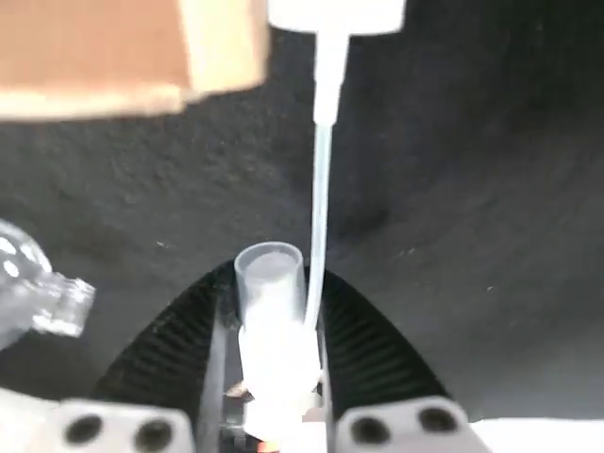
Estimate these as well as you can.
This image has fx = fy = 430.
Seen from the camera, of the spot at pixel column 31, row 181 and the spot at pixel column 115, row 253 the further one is the spot at pixel column 115, row 253.
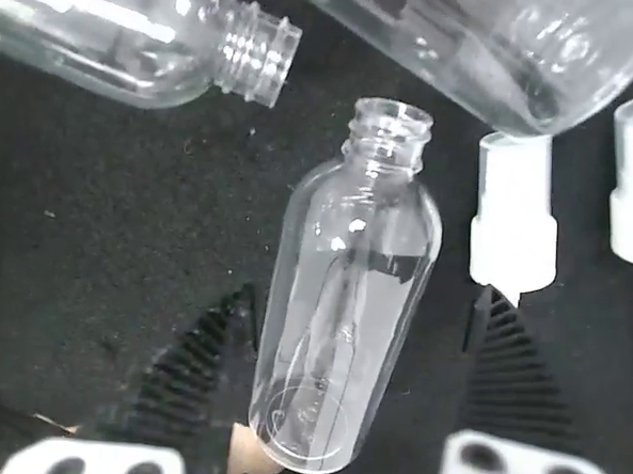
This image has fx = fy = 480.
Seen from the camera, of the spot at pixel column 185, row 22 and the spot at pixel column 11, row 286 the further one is the spot at pixel column 11, row 286.
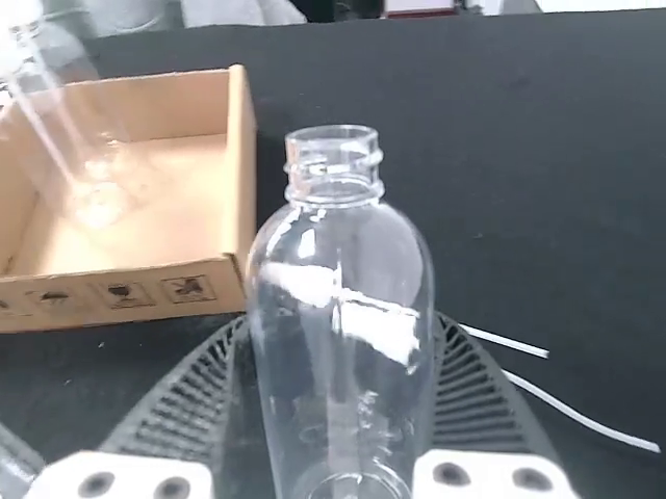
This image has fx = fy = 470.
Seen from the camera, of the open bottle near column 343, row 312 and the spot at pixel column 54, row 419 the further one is the spot at pixel column 54, row 419.
